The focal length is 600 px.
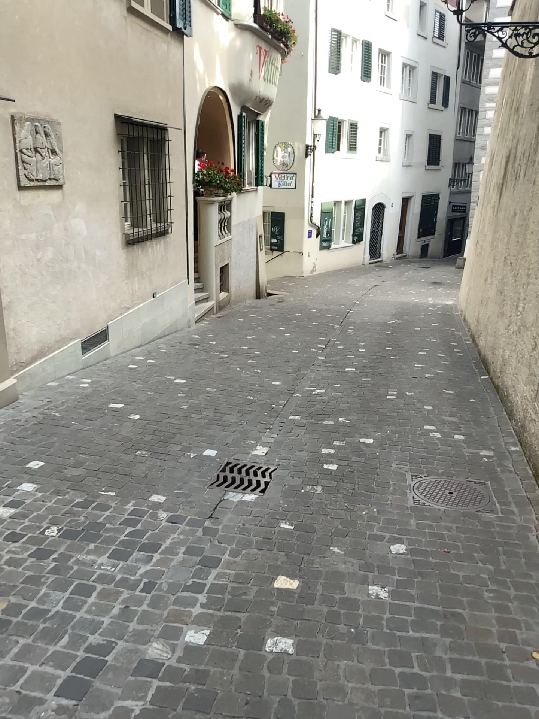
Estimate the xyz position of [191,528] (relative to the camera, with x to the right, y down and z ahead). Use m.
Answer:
(-0.41, 0.94, 3.18)

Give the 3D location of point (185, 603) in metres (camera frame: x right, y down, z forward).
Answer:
(-0.35, 1.06, 2.52)

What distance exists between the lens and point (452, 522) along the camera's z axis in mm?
3357

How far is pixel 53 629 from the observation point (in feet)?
7.55

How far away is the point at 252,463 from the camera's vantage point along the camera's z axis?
4.13m

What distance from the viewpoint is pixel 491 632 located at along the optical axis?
2.38 metres

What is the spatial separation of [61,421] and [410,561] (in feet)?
9.63

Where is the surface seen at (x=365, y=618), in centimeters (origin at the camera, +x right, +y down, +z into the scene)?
(40, 109, 245)

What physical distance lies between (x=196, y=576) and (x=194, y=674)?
640mm

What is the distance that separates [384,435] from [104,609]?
2.79m

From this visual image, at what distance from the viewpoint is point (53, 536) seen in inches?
117

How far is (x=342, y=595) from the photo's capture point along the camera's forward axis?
261 centimetres

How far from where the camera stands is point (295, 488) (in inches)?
147

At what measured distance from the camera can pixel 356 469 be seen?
4.08 m

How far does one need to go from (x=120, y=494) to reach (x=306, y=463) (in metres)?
1.30

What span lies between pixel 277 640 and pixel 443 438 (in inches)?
109

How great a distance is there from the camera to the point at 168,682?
206cm

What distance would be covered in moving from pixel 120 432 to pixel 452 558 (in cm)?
260
